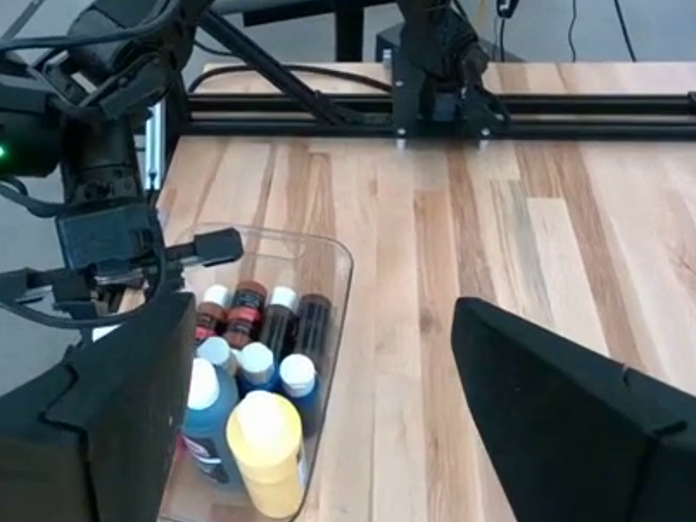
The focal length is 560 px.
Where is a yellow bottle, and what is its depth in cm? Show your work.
Pixel: (263, 424)
Endpoints: (235, 459), (301, 450)
Size in the image = √((301 - 235)² + (459 - 450)²) = 67 px
True size ≈ 4.3 cm
Distance from the camera = focal length × true size / size in the image = 560 × 4.3 / 67 = 35.9 cm
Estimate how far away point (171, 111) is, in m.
0.766
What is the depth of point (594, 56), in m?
2.314
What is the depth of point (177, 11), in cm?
41.0
